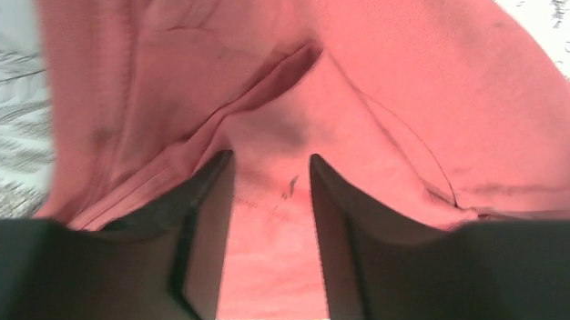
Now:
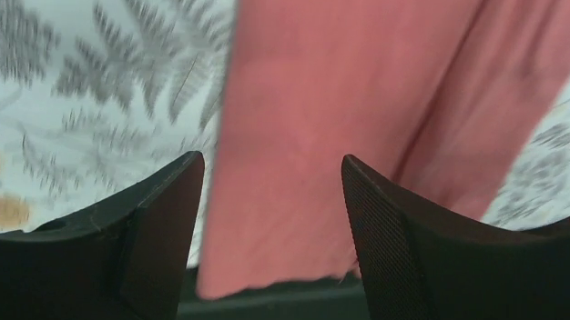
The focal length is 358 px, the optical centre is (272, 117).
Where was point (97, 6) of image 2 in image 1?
hidden
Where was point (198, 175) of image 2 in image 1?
on the gripper
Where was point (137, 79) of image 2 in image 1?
hidden
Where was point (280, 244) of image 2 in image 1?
out of view
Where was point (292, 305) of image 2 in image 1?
out of view
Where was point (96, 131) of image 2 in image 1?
out of view
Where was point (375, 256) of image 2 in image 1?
on the gripper
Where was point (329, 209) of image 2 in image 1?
out of view
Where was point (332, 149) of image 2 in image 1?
out of view
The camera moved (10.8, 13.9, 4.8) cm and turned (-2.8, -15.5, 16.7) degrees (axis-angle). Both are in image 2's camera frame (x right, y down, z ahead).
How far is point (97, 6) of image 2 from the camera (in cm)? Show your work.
In image 1: hidden, so can't triangulate
Estimated depth ≈ 16.7 cm
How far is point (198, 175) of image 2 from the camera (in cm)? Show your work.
In image 1: it moves with the camera, so can't triangulate
Estimated depth ≈ 14.4 cm
